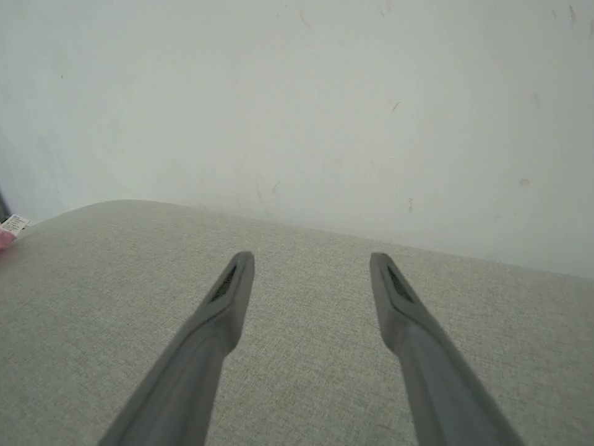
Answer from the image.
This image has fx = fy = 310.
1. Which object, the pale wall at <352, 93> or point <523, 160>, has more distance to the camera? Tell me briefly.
That would be the pale wall at <352, 93>.
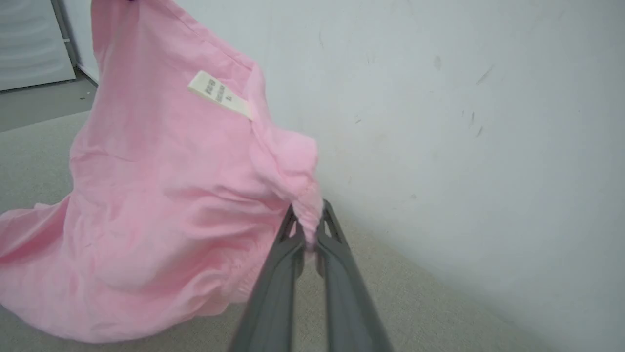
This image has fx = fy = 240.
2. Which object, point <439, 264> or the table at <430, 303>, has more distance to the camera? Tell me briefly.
That would be point <439, 264>.
